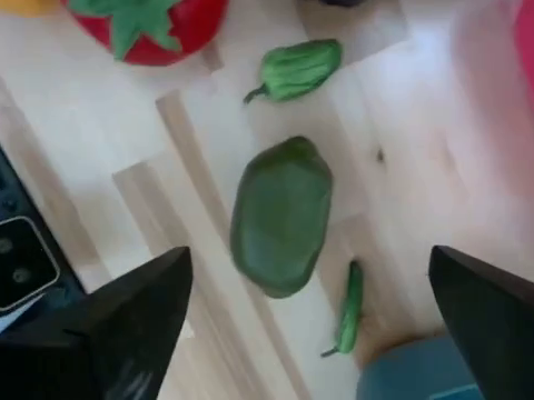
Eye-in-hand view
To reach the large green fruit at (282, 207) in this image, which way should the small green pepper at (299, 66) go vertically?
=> down
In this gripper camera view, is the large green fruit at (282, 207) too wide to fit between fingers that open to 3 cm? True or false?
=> true
